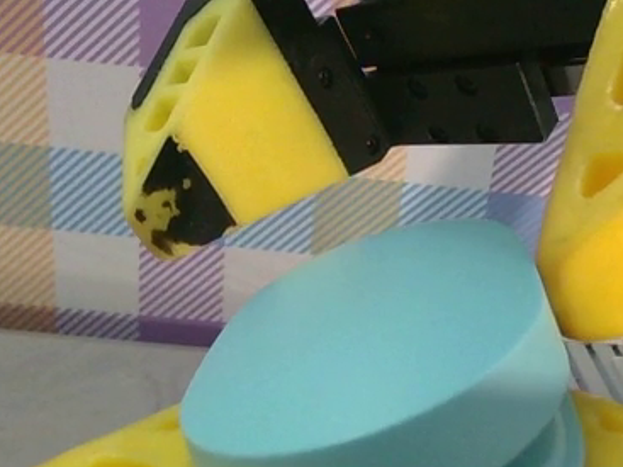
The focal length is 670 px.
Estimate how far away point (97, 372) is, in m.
0.583
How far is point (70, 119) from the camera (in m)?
0.645
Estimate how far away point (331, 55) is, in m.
0.177
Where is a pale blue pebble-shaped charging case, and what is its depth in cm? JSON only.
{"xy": [384, 376], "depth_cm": 5.9}
